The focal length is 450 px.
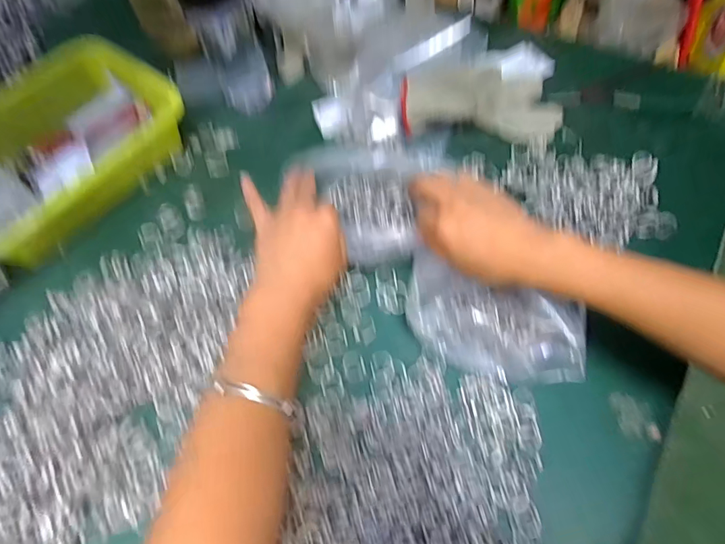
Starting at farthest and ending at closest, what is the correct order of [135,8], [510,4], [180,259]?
[510,4], [135,8], [180,259]

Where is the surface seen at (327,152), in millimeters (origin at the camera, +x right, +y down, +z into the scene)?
(-42, -147, 564)

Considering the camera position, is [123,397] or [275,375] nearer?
[275,375]

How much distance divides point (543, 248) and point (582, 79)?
0.370m

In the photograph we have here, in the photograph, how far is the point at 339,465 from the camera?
0.387m

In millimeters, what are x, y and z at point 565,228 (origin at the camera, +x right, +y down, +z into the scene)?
(213, -45, 458)

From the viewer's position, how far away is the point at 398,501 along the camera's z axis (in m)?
0.363

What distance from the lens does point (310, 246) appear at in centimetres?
35.5

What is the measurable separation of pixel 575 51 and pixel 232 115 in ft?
1.496

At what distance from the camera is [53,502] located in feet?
1.266

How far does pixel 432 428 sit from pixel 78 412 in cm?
29.9

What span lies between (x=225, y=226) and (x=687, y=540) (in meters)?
1.164

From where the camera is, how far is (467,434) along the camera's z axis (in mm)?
386

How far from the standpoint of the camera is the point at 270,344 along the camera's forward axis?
0.986 feet

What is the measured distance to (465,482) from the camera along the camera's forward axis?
0.366m

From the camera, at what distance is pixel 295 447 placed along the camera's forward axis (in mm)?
396

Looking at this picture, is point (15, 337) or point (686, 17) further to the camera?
point (686, 17)

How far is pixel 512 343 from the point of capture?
0.400m

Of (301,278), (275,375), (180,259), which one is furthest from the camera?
(180,259)

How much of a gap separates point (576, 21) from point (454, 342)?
1.254 m

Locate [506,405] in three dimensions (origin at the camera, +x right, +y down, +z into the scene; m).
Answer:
(0.127, 0.118, 0.391)

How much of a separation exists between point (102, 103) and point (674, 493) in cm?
128.6

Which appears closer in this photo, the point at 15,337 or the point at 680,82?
the point at 15,337
